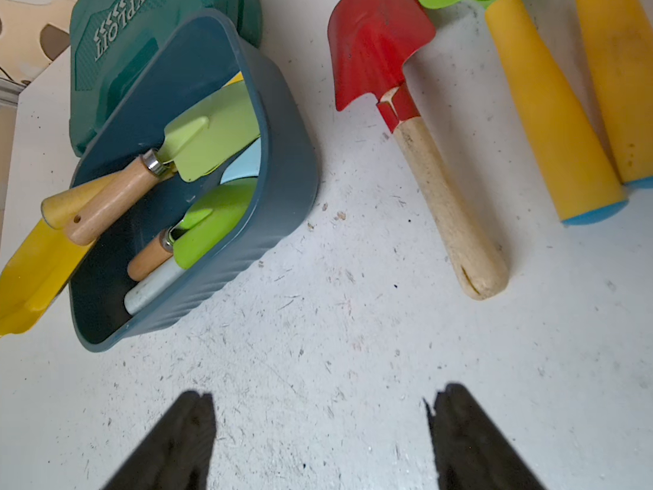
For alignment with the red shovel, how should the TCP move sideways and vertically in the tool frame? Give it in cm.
right: 3.7 centimeters, up: 6.2 centimeters
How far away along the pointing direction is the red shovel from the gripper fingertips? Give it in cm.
18.1 centimeters
